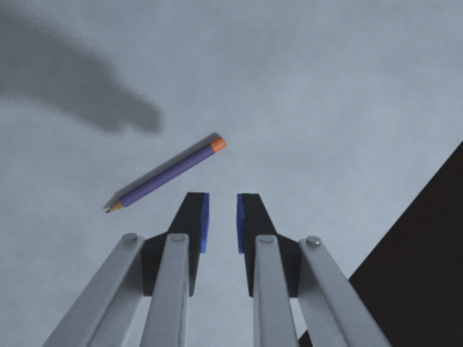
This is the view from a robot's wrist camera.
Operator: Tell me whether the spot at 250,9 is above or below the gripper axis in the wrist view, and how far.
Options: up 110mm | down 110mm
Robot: up 110mm
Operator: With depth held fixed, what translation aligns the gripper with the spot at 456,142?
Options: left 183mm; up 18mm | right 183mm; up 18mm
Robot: right 183mm; up 18mm
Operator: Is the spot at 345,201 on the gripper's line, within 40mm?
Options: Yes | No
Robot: No
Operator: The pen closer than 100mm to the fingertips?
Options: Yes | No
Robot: Yes
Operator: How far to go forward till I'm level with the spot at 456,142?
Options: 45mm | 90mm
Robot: 90mm
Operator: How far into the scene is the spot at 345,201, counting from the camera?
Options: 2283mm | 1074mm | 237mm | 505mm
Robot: 237mm
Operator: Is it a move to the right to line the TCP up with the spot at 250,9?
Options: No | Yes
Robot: Yes
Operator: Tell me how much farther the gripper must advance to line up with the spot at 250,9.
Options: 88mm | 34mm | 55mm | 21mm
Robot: 88mm
